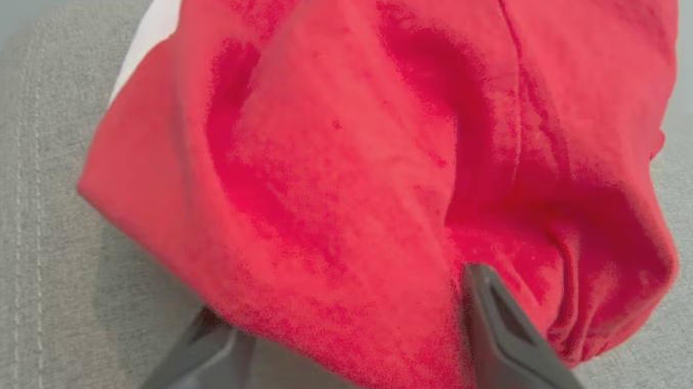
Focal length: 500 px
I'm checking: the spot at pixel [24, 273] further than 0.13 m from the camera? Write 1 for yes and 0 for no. 1
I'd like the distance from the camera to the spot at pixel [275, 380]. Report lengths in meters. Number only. 0.153
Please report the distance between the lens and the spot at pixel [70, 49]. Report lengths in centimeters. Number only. 25.2
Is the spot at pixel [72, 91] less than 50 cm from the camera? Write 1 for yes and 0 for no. 1
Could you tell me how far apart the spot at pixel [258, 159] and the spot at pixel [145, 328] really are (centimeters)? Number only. 9.4
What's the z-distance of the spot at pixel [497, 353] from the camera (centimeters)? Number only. 8.0
